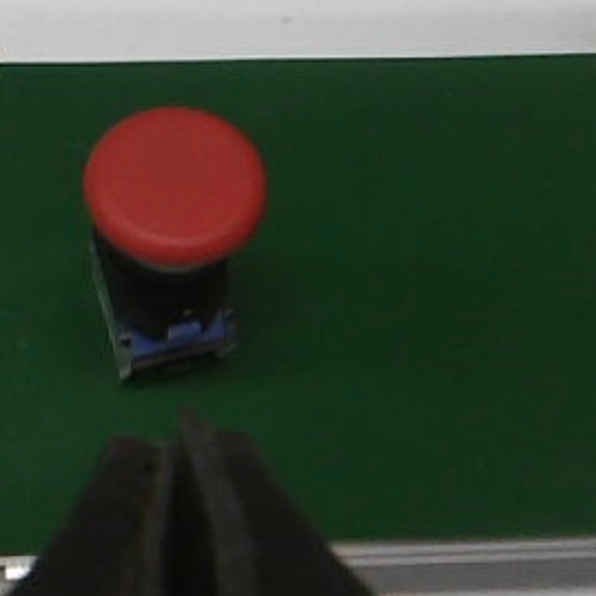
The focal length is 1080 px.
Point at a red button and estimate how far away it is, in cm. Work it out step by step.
Pixel: (176, 180)
Edge pixels: (85, 187), (264, 187)
Size in the image = 264 - 85 = 179 px
Physical size: about 3.8 cm
Depth = focal length * physical size / size in the image = 1080 * 3.8 / 179 = 22.9 cm
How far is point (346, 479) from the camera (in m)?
0.279
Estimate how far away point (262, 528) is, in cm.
9.4
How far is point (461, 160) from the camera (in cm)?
32.4
